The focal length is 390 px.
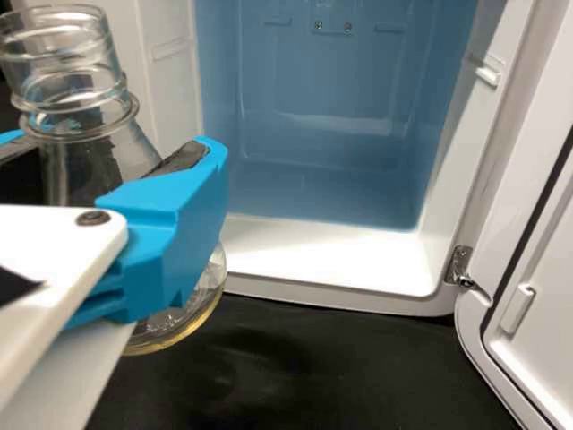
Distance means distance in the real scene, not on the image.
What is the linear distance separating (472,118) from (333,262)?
0.148 m

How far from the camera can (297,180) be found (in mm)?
438

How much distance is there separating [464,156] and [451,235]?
0.054m

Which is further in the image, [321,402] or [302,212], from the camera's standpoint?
[302,212]

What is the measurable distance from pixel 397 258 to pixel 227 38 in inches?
10.38

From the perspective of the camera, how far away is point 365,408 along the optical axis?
25.1 cm

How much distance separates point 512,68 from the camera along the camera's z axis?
0.208 metres

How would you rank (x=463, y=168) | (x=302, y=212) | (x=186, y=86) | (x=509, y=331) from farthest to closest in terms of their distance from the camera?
1. (x=302, y=212)
2. (x=186, y=86)
3. (x=463, y=168)
4. (x=509, y=331)

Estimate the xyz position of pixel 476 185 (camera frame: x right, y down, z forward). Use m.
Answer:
(0.122, -0.019, 0.247)

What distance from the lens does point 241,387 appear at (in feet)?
0.857

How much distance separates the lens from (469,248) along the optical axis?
0.269 m

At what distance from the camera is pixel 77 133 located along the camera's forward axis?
10.7 centimetres

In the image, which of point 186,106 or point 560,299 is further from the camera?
point 186,106

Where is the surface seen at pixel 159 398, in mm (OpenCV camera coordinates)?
(-79, 118, 254)

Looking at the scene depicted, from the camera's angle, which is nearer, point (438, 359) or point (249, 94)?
point (438, 359)

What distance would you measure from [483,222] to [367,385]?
13.2cm

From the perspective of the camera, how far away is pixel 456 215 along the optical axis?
266mm

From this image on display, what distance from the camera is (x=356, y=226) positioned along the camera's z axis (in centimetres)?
36.8

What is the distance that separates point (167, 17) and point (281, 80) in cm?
18.8

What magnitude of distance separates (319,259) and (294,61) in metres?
0.218

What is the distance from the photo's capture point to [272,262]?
323 mm

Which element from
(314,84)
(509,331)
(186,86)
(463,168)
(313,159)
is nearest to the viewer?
(509,331)

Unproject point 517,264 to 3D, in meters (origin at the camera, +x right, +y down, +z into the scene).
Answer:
(0.134, 0.028, 0.224)
